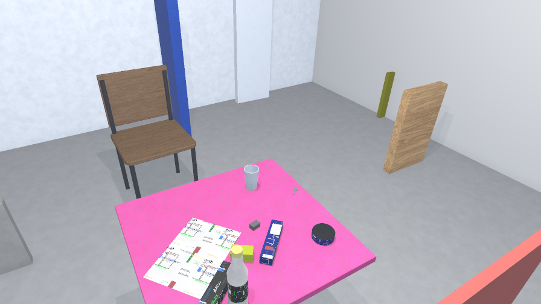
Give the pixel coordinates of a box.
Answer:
(271, 242)

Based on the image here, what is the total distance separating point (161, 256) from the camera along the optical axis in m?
1.156

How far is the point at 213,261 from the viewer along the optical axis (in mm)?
1144

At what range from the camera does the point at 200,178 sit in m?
2.584

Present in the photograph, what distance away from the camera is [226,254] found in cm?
117.0

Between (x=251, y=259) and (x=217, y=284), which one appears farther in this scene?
(x=251, y=259)

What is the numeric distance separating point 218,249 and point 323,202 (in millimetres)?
1324

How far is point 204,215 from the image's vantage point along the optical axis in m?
1.333

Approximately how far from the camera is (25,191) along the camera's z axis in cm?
238.2

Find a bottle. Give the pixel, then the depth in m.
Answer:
(237, 278), 0.919 m

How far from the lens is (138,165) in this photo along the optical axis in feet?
8.846

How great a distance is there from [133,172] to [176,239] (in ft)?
2.972

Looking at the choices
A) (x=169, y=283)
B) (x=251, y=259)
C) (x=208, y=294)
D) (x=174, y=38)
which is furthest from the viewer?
(x=174, y=38)

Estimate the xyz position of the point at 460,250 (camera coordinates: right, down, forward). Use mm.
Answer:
(1159, 602, 2059)

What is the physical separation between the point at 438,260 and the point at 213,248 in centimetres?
146.0

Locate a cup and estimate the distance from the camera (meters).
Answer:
(251,177), 1.422 meters

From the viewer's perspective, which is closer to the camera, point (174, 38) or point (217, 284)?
point (217, 284)

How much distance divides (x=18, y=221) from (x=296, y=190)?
72.79 inches

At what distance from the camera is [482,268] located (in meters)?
1.953

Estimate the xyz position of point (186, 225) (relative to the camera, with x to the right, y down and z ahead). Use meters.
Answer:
(-0.319, 0.281, 1.280)
